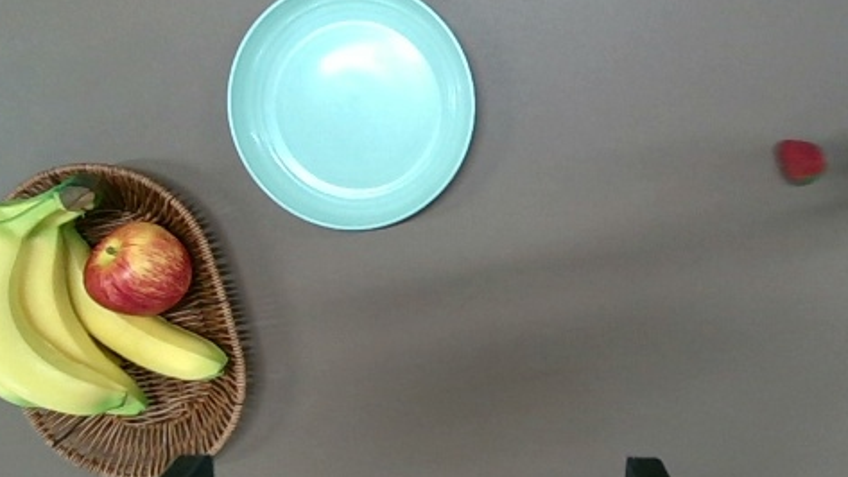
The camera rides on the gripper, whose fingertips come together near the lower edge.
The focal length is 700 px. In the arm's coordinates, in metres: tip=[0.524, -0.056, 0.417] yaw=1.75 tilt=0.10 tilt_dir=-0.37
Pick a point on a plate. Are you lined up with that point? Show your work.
Plate: pixel (350, 79)
Spot straight below the gripper: (481, 193)
Offset right in the image ≈ -0.105 m
Offset up in the image ≈ 0.095 m
Image right, in the arm's axes = (cos(yaw), sin(yaw)) = (cos(1.75), sin(1.75)) = (-0.178, 0.984)
Image up, in the arm's axes = (-sin(yaw), cos(yaw)) = (-0.984, -0.178)
Move = offset right * image right + offset up * image up = -0.105 * (-0.178, 0.984) + 0.095 * (-0.984, -0.178) = (-0.075, -0.120) m
Goal = tip + move = (0.524, -0.056) + (-0.075, -0.120) = (0.449, -0.176) m
Distance to move = sqrt((-0.075)^2 + (-0.120)^2) = 0.142 m
Lined up (within 0.02 m)? 0.142 >= 0.02, so no
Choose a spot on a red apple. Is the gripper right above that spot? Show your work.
Red apple: pixel (140, 268)
Spot straight below the gripper: (481, 193)
Offset right in the image ≈ -0.260 m
Offset up in the image ≈ -0.043 m
Image right, in the arm's axes = (cos(yaw), sin(yaw)) = (cos(1.75), sin(1.75)) = (-0.178, 0.984)
Image up, in the arm's axes = (-sin(yaw), cos(yaw)) = (-0.984, -0.178)
Move = offset right * image right + offset up * image up = -0.260 * (-0.178, 0.984) + (-0.043) * (-0.984, -0.178) = (0.089, -0.248) m
Goal = tip + move = (0.524, -0.056) + (0.089, -0.248) = (0.613, -0.304) m
Distance to move = sqrt(0.089^2 + (-0.248)^2) = 0.263 m
Lined up (within 0.02 m)? 0.263 >= 0.02, so no
